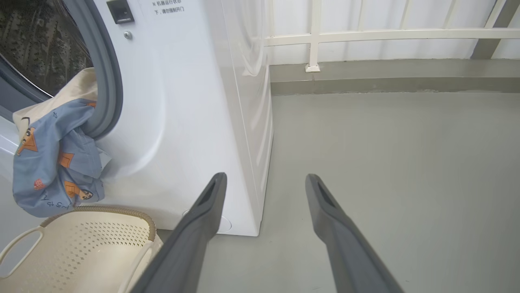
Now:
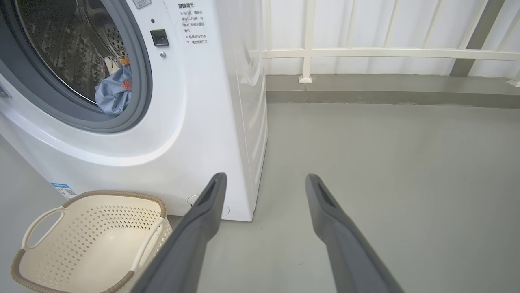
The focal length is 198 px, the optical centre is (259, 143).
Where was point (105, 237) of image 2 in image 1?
[95, 255]
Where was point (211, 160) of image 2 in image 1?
[206, 167]
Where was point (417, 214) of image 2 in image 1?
[452, 221]
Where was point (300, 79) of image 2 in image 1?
[307, 68]
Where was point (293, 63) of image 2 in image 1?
[299, 50]
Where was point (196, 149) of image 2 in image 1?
[185, 156]
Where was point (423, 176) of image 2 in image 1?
[454, 175]
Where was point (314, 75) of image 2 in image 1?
[322, 63]
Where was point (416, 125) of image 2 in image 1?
[440, 115]
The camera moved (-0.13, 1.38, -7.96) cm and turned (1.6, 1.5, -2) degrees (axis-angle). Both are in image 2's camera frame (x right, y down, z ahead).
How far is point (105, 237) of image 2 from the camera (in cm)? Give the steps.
In image 1: (95, 255)
Lens distortion: too large to triangulate
Depth by eye ~ 51.7 cm
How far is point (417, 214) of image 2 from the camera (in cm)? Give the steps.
In image 1: (452, 221)
Lens distortion: too large to triangulate
Depth by eye ~ 51.1 cm
